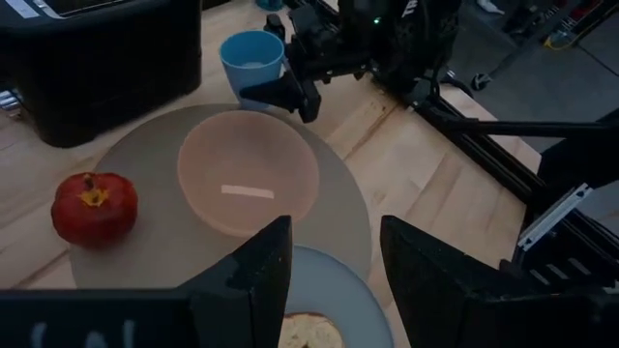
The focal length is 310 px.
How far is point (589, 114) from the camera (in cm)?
296.7
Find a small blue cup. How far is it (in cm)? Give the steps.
Pixel: (252, 48)
Edge pixels: (224, 70), (280, 70)
Size in the image = 280 - 224 = 56 px
Actual size ~ 7.4 cm
Distance from the camera = focal length * actual size / size in the image = 310 * 7.4 / 56 = 41.0 cm
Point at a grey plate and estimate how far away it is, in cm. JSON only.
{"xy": [330, 293], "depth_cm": 40.5}
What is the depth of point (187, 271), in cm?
36.6
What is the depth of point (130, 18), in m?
0.33
